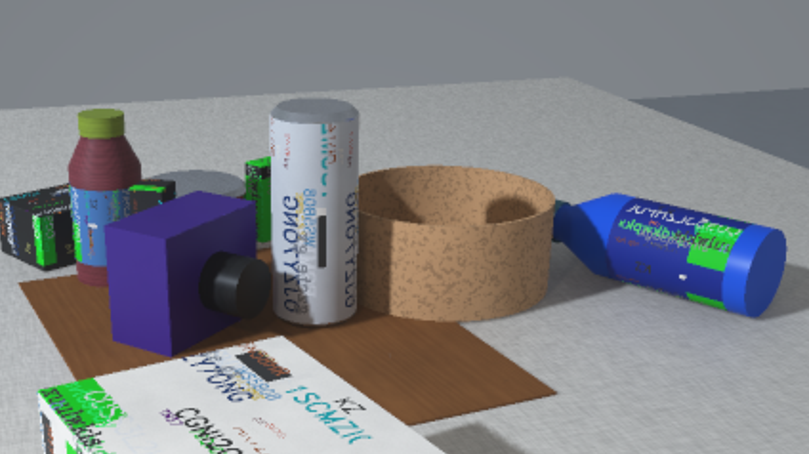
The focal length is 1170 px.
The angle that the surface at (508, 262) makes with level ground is 90°.
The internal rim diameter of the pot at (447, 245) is 14.0 cm.
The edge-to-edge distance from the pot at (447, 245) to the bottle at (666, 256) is 1.2 cm.
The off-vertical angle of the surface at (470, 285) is 0°.
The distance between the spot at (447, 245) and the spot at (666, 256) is 15.1 cm.
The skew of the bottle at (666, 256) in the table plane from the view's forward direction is 51°.
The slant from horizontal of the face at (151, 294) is 90°.
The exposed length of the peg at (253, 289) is 2.7 cm.
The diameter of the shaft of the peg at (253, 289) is 3.6 cm.
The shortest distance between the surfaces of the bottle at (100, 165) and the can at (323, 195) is 10.8 cm.
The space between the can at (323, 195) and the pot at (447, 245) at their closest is 0.8 cm.
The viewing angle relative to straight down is 72°.
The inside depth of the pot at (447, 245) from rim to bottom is 5.4 cm.
